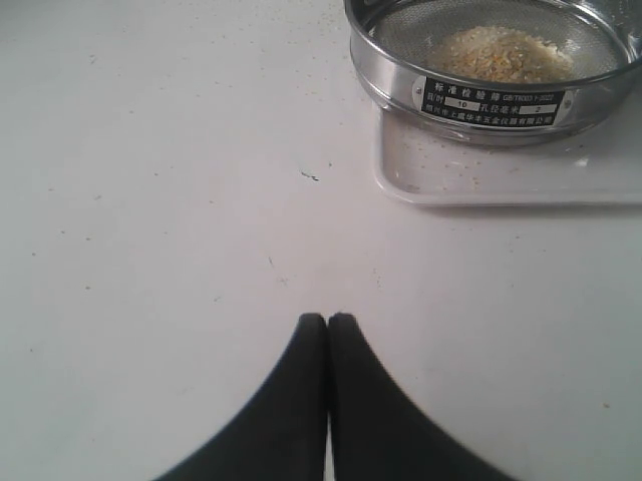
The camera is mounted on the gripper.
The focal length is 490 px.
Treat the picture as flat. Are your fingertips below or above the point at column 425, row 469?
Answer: Above
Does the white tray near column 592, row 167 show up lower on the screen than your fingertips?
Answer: No
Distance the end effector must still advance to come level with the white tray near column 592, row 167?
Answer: ~188 mm
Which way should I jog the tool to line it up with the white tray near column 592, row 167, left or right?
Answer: Right
